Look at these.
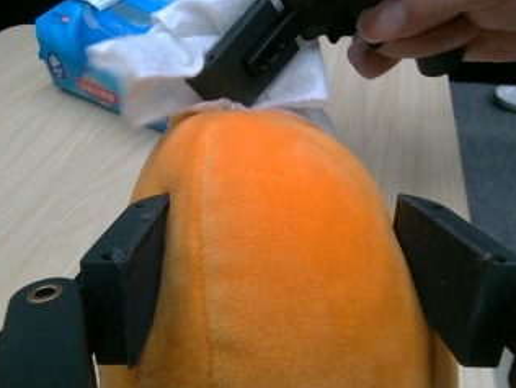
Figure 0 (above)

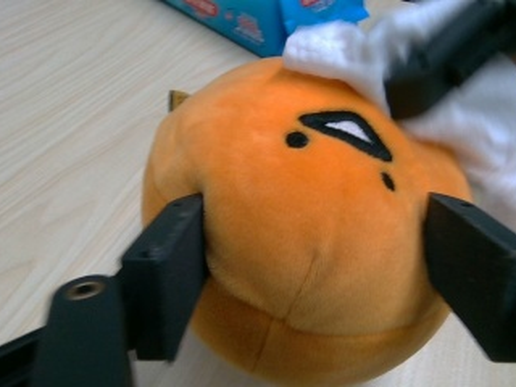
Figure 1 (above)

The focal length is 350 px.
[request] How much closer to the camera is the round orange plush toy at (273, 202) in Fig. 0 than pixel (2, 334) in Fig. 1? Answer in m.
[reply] 0.071 meters
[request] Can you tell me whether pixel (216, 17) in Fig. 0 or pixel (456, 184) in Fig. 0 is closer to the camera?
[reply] pixel (216, 17) in Fig. 0
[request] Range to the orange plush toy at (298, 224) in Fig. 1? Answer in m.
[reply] around 0.091 meters
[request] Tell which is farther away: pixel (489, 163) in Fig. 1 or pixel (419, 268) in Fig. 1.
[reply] pixel (489, 163) in Fig. 1
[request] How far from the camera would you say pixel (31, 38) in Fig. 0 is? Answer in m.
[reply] around 0.475 meters
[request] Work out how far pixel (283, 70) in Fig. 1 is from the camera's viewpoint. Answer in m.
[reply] around 0.103 meters
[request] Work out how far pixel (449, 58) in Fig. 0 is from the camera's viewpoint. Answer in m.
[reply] around 0.186 meters
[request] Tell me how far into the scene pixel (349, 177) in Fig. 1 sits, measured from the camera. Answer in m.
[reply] around 0.092 meters
